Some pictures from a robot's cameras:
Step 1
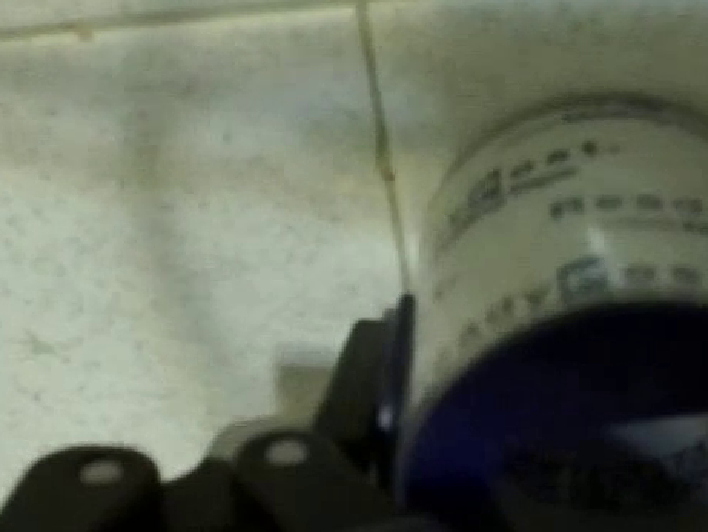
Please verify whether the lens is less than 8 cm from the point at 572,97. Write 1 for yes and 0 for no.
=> 0
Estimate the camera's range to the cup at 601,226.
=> 12.6 cm
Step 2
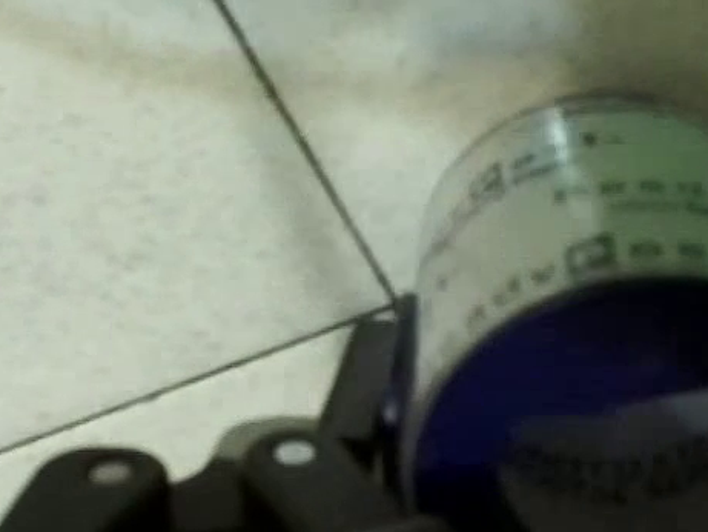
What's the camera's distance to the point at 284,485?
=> 11.6 cm
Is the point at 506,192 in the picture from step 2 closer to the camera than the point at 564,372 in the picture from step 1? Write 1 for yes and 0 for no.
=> 0
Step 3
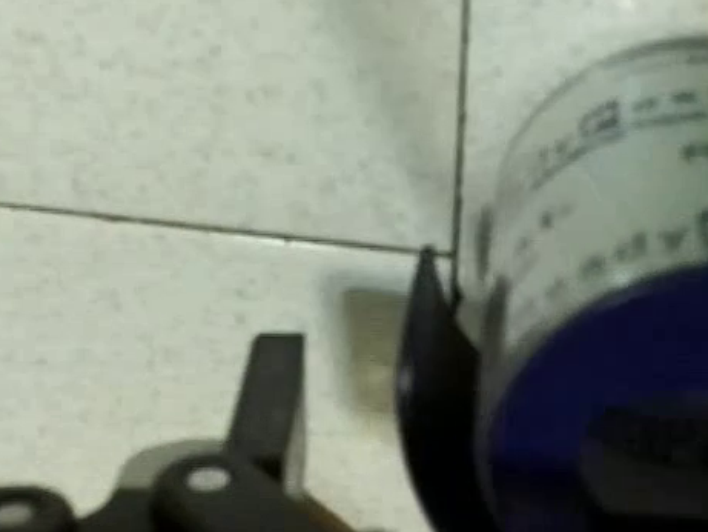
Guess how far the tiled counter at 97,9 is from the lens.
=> 15.8 cm
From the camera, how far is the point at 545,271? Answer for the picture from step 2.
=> 12.5 cm
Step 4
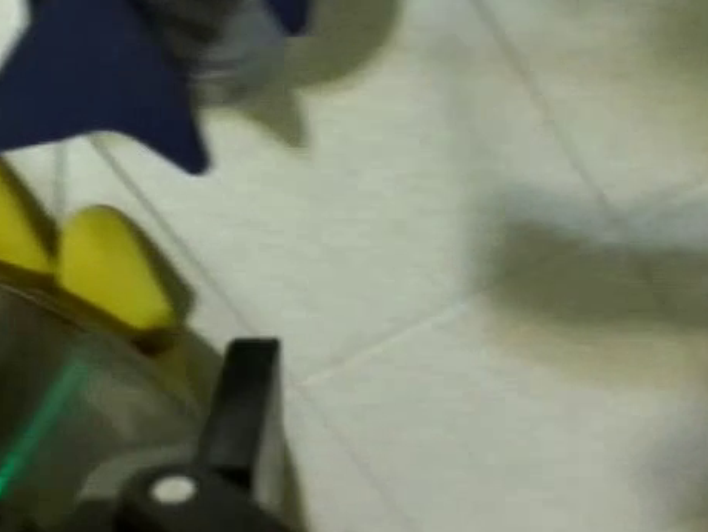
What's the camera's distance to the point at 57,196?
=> 31.9 cm
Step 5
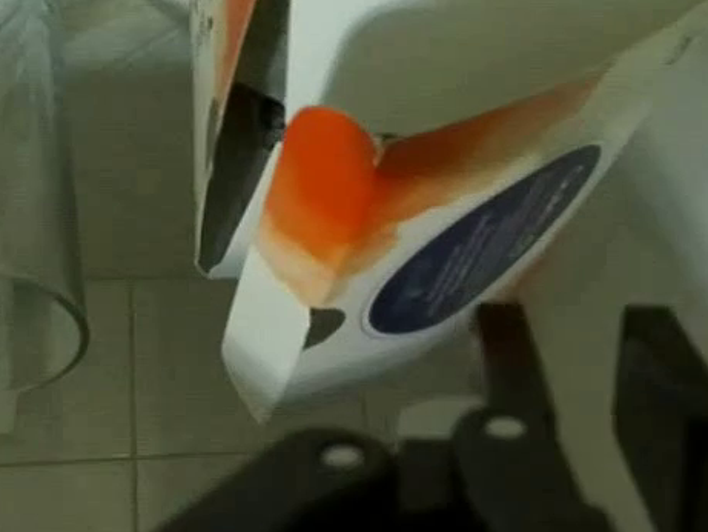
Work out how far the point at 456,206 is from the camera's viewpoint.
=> 22.4 cm
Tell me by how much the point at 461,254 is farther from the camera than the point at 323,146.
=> 7.0 cm
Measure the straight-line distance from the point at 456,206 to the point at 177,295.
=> 36.1 cm
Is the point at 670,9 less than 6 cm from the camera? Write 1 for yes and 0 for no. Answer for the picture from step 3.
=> 0
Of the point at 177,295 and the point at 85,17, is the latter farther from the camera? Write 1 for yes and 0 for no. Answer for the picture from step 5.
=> 0
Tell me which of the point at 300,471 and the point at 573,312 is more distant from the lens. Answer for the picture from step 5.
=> the point at 573,312
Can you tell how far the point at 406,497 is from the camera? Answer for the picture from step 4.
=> 36.7 cm
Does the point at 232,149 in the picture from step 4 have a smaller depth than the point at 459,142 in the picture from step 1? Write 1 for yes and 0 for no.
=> 0
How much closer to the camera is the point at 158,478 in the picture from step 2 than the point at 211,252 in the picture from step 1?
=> 5.2 cm
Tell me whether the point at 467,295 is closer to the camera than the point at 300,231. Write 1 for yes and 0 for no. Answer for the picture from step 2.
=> 1
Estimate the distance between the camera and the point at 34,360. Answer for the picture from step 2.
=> 20.4 cm
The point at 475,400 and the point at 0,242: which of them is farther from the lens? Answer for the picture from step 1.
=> the point at 0,242
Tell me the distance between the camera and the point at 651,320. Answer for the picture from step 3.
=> 11.0 cm
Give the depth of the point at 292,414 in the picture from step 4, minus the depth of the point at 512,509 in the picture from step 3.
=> 22.6 cm
